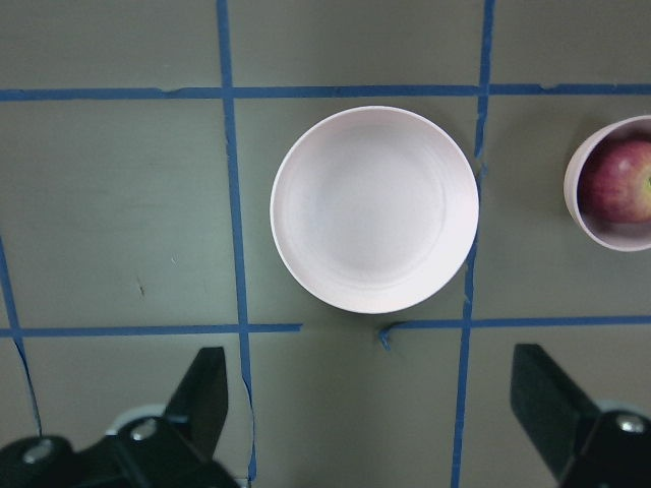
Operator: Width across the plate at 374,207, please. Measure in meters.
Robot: 0.197 meters
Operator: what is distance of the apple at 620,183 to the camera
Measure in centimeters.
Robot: 41.5 centimeters
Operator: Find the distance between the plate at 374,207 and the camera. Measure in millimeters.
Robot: 469 millimeters
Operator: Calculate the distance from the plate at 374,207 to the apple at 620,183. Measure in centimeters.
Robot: 21.8 centimeters
